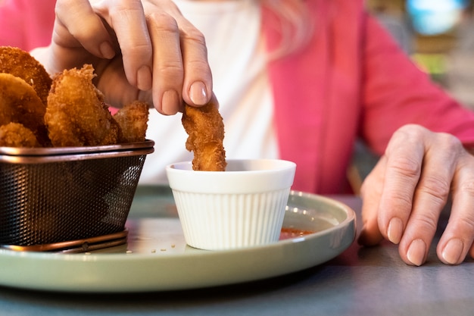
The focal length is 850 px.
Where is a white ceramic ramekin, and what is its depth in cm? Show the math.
Pixel: (232, 201)
Endpoints: (178, 209), (288, 194)
Size in the image = √((288 − 178)² + (209 − 194)²) = 111 px
Real size ≈ 6.2 cm
Distance = focal length × real size ÷ size in the image = 850 × 6.2 ÷ 111 = 47.5 cm
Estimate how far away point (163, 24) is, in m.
0.49
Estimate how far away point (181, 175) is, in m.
0.47
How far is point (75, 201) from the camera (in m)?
0.46
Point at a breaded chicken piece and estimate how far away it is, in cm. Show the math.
Pixel: (79, 111)
Endpoints: (61, 73), (94, 145)
Size in the image = √((94 − 61)² + (145 − 73)²) = 79 px
Real size ≈ 4.3 cm
Distance = focal length × real size ÷ size in the image = 850 × 4.3 ÷ 79 = 46.3 cm
